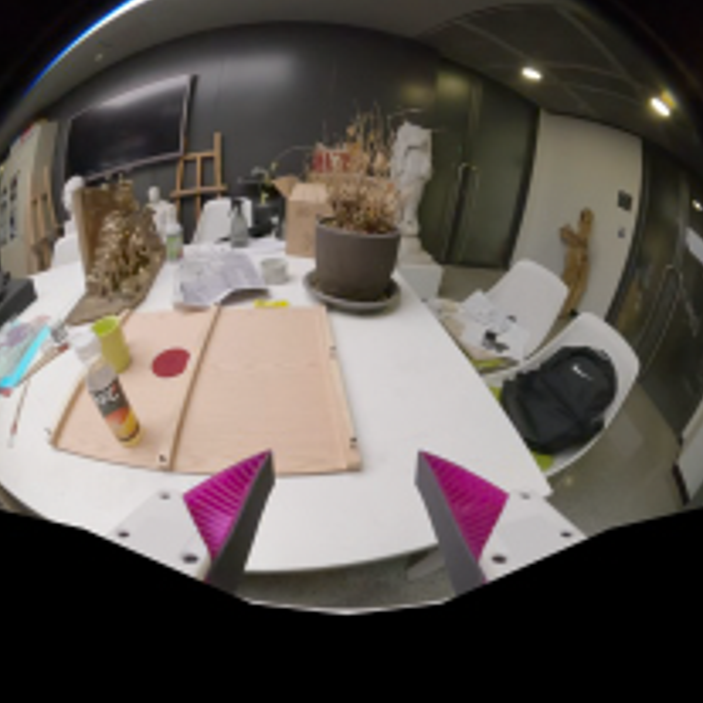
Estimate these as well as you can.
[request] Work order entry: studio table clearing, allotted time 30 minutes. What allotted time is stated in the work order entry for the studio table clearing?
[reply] 30 minutes
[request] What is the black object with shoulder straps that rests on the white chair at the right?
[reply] It is a backpack.
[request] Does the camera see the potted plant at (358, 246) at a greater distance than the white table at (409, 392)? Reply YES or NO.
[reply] YES
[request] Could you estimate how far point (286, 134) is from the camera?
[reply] 2033 mm
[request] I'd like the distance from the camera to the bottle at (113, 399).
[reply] 304 mm
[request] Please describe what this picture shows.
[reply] The picture shows a two-jawed gripper with pink inner surfaces facing a white table in a studio-like room, with a wooden board, a bottle, a cup and a large pot of dried plants on the table.
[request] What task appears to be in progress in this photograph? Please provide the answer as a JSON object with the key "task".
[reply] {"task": "tabletop manipulation of objects with a gripper"}
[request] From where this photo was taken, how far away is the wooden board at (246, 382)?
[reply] 515 mm
